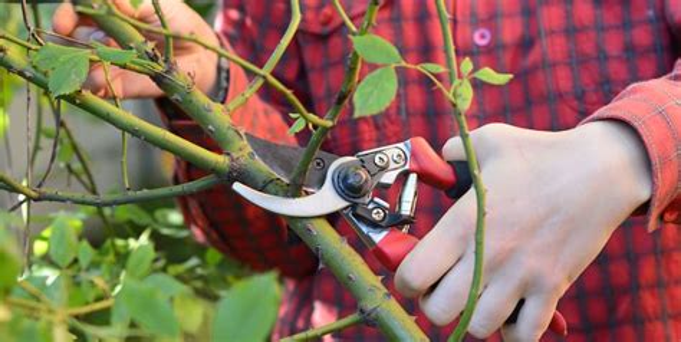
Measure the width of the red shear handle seen at 407,243 from the image. No need to be exact.
Answer: 2 cm
Could you tell me how long the pruning shears is in the real world? No need to be exact.
Answer: 19 cm
What is the depth value of the pruning shears? No need to be exact.
Answer: 99 cm
What's the distance to the red shear handle seen at 407,243 from the camera position? No need to be exact.
Answer: 99 cm
